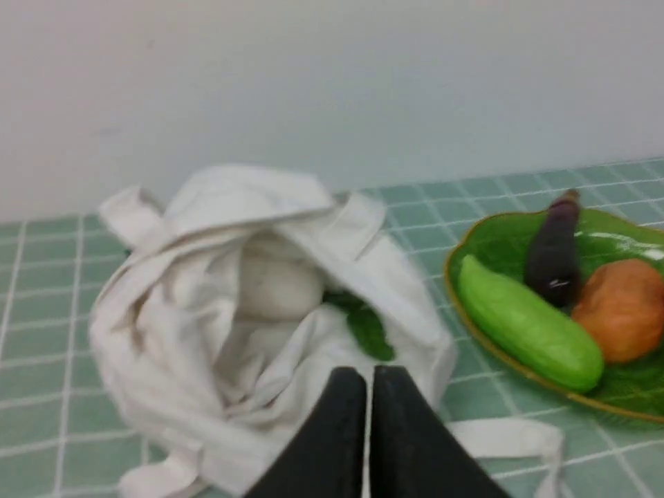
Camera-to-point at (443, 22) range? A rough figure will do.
604 mm
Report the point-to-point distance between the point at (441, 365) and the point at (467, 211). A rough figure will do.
294 mm
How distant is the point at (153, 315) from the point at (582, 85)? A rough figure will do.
565 mm
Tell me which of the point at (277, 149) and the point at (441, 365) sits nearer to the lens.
the point at (441, 365)
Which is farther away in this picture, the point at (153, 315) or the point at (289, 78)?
the point at (289, 78)
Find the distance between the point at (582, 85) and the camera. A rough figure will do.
687 mm
